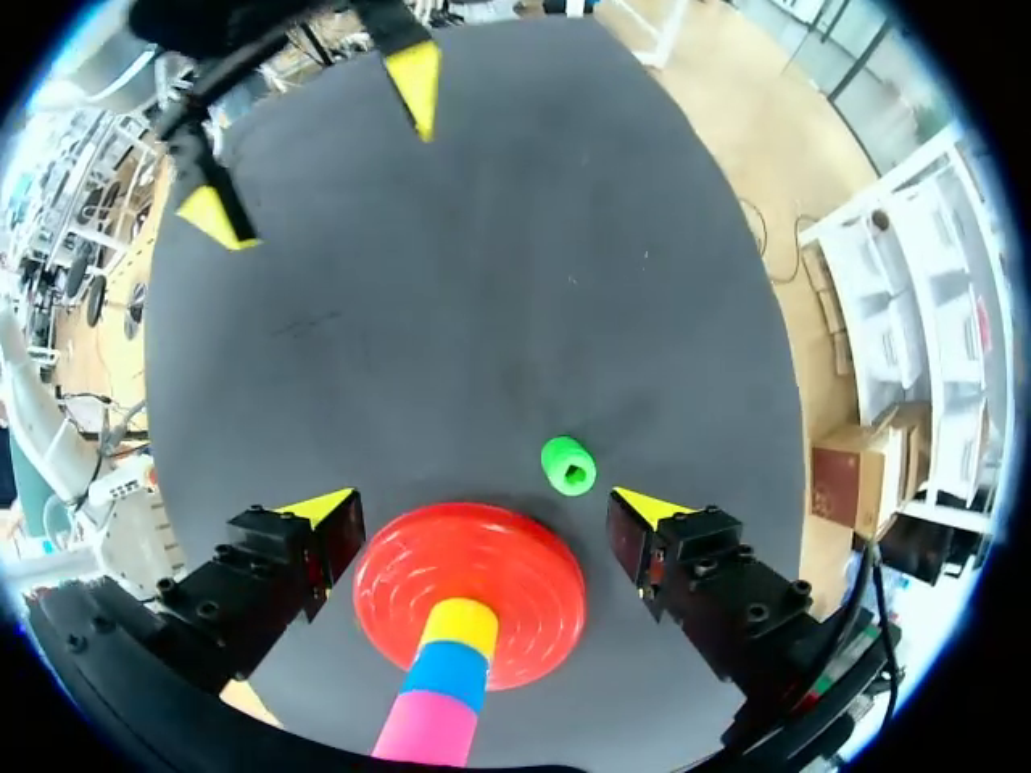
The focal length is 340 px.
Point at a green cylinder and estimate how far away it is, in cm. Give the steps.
Pixel: (571, 471)
Endpoints: (551, 483), (584, 450)
Size in pixels = √((584 - 551)² + (483 - 450)²) = 47 px
Physical size ≈ 2.4 cm
Distance = focal length · physical size / size in pixels = 340 · 2.4 / 47 = 17.4 cm
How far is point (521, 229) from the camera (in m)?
0.230
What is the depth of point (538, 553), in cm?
19.2
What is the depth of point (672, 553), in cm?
6.5
